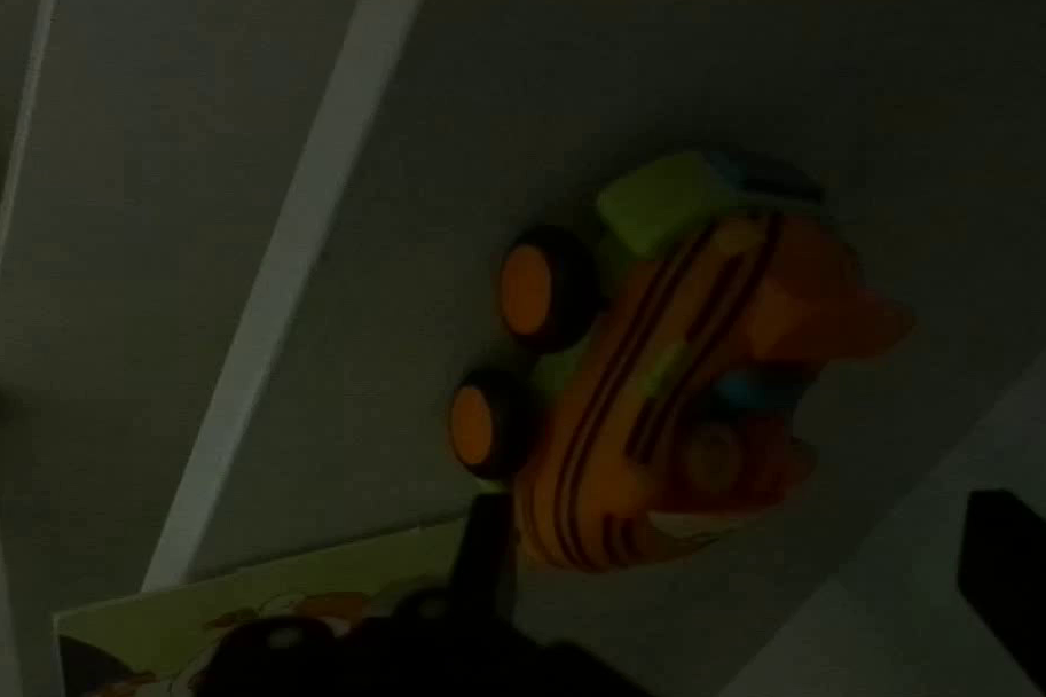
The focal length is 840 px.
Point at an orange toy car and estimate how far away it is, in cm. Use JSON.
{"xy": [697, 322], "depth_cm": 18.1}
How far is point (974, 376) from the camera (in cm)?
42.3
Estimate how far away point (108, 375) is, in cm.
49.2
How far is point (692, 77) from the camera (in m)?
0.189
